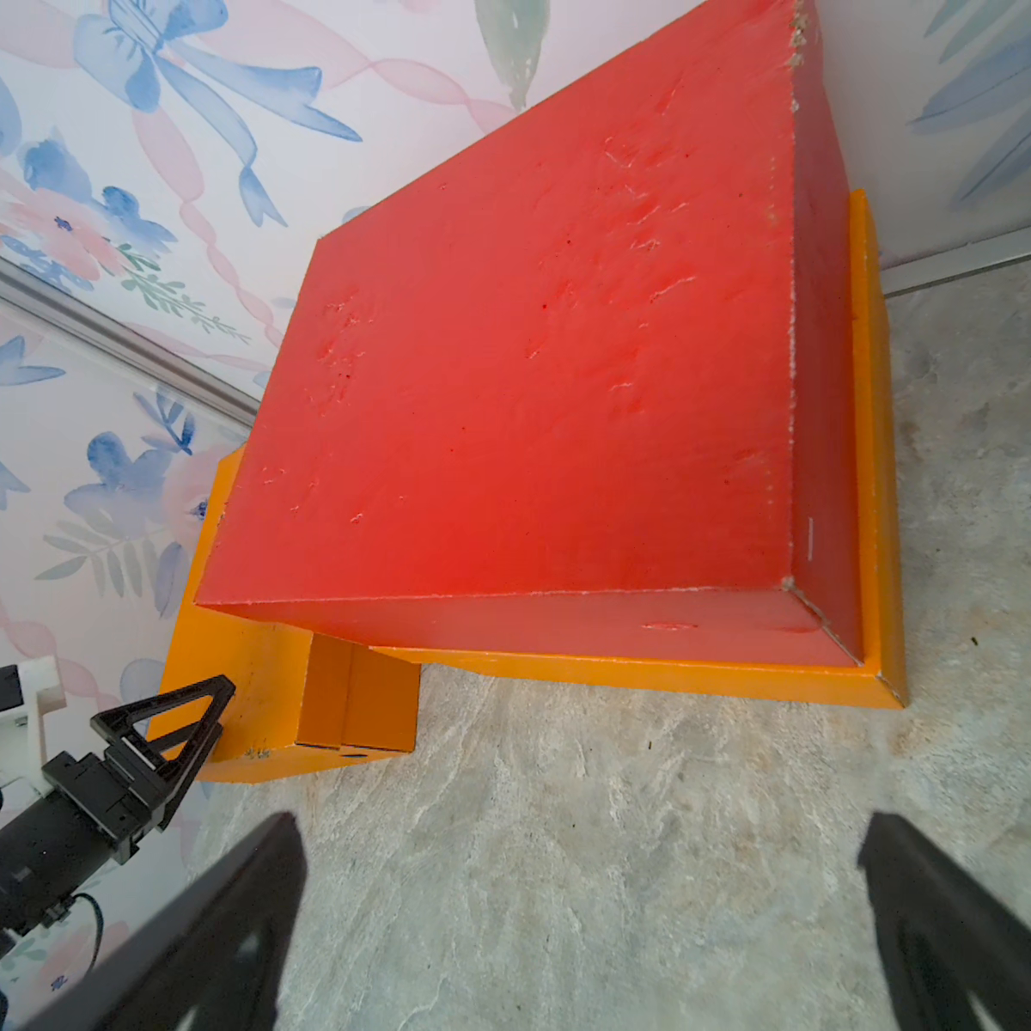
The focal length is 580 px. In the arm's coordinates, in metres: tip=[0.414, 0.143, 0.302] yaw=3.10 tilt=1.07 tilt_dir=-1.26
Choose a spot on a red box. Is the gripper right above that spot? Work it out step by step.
Red box: pixel (551, 460)
Where the gripper would land: (885, 854)
Error right in the picture ~ -0.052 m
Error up in the picture ~ 0.117 m
Picture right, in the arm's axes = (cos(yaw), sin(yaw)) = (cos(3.10), sin(3.10)) = (-0.999, 0.042)
Picture up, in the arm's axes = (-sin(yaw), cos(yaw)) = (-0.042, -0.999)
Move = error right * picture right + error up * picture up = -0.052 * (-0.999, 0.042) + 0.117 * (-0.042, -0.999) = (0.047, -0.119) m
Target = tip + move = (0.414, 0.143) + (0.047, -0.119) = (0.461, 0.024) m
Distance to move = sqrt(0.047**2 + (-0.119)**2) = 0.128 m
Lined up (within 0.02 m)? 0.128 >= 0.02, so no
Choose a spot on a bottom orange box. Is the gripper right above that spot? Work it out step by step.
Bottom orange box: pixel (321, 710)
Where the gripper would land: (885, 854)
Error right in the picture ~ -0.377 m
Error up in the picture ~ 0.090 m
Picture right, in the arm's axes = (cos(yaw), sin(yaw)) = (cos(3.10), sin(3.10)) = (-0.999, 0.042)
Picture up, in the arm's axes = (-sin(yaw), cos(yaw)) = (-0.042, -0.999)
Move = error right * picture right + error up * picture up = -0.377 * (-0.999, 0.042) + 0.090 * (-0.042, -0.999) = (0.373, -0.106) m
Target = tip + move = (0.414, 0.143) + (0.373, -0.106) = (0.787, 0.037) m
Distance to move = sqrt(0.373**2 + (-0.106)**2) = 0.388 m
Lined up (within 0.02 m)? 0.388 >= 0.02, so no
